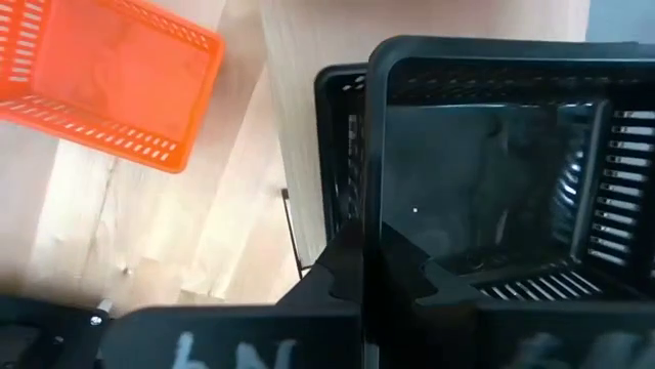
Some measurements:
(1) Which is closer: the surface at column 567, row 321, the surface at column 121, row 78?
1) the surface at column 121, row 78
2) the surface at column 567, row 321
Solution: 2)
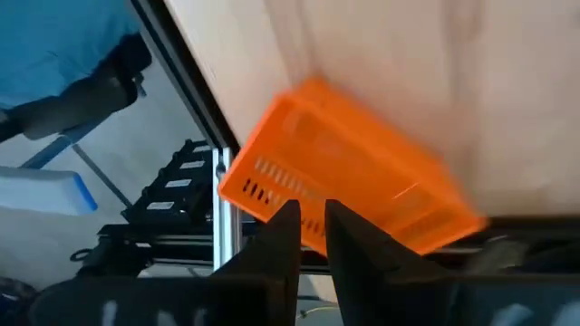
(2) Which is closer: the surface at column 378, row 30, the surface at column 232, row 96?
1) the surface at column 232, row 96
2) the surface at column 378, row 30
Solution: 2)
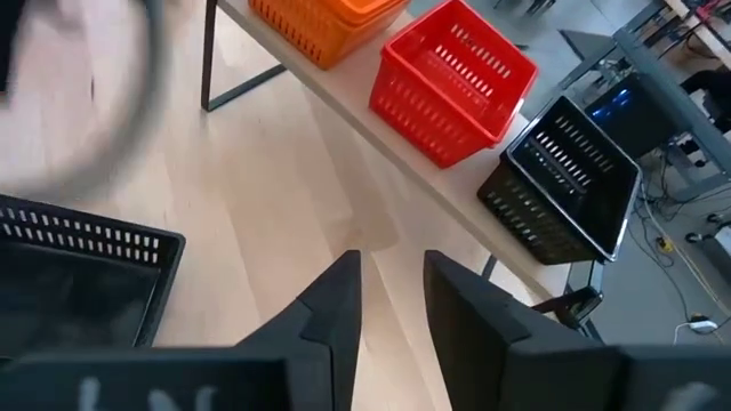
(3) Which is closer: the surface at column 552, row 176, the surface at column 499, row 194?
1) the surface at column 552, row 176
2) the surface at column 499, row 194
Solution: 2)
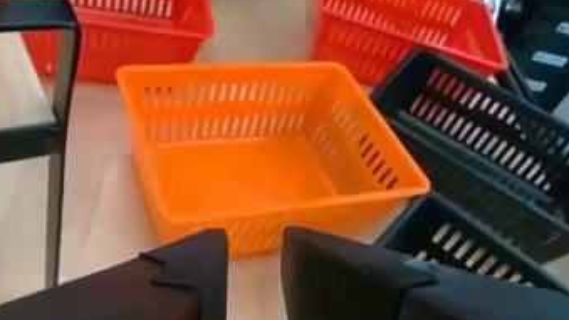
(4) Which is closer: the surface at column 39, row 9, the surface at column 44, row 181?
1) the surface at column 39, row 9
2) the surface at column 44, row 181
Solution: 1)
